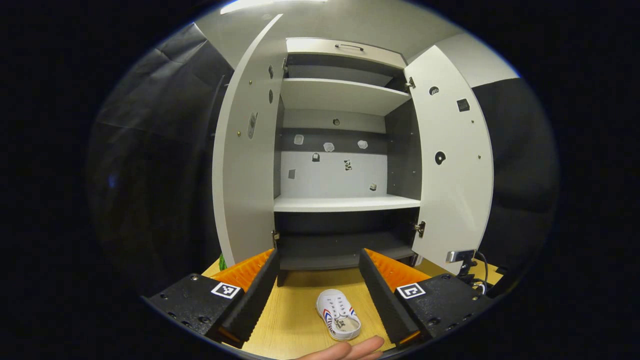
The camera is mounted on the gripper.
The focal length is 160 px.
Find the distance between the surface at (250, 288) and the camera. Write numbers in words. seven centimetres
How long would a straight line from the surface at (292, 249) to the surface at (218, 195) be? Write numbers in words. forty-three centimetres
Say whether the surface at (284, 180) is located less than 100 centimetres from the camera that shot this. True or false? true
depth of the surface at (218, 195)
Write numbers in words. fourteen centimetres
